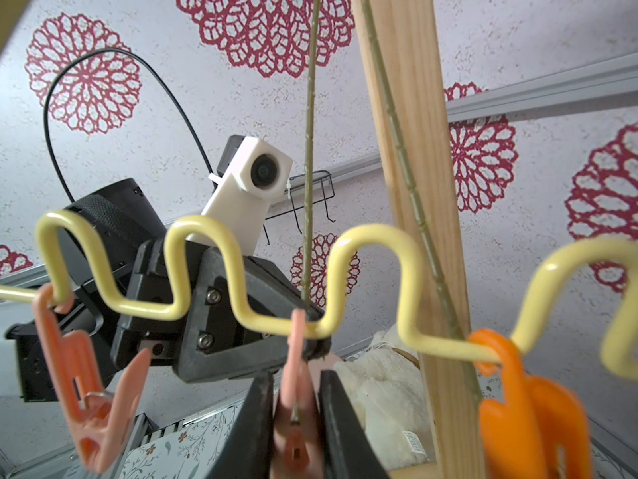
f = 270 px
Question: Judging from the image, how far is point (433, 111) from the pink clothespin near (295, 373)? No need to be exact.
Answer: Roughly 19 cm.

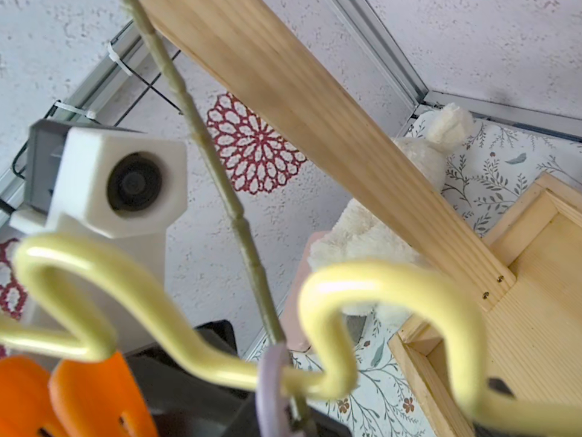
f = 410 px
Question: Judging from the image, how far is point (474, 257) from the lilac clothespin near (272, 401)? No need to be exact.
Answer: Roughly 32 cm.

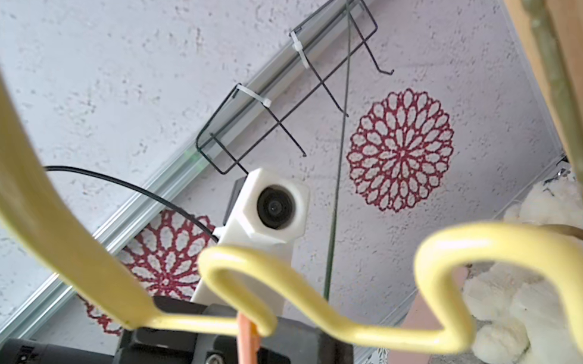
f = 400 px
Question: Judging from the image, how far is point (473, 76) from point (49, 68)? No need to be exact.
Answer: Roughly 52 cm.

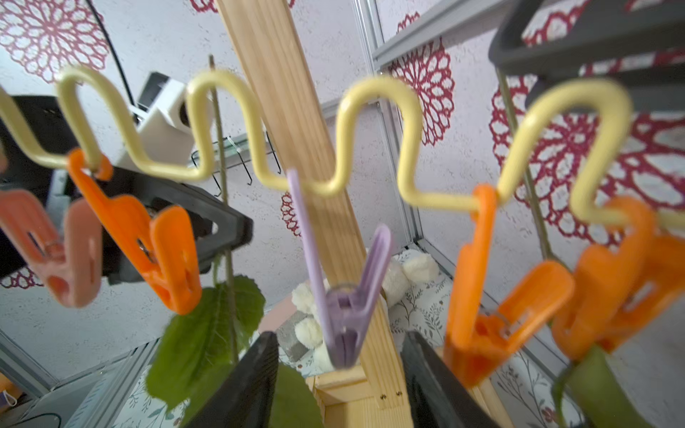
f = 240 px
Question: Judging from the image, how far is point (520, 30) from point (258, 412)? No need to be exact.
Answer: Roughly 20 cm.

